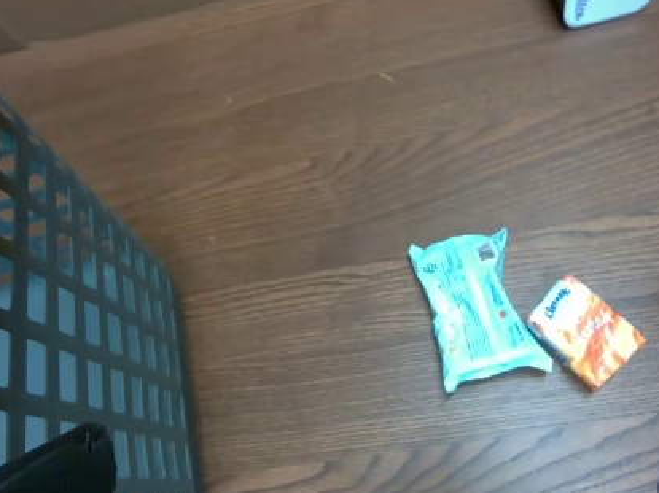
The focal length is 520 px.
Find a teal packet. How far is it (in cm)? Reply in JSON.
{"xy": [489, 345], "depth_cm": 39.2}
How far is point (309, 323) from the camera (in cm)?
45.1
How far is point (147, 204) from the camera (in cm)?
52.5
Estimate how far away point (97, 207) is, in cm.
34.4
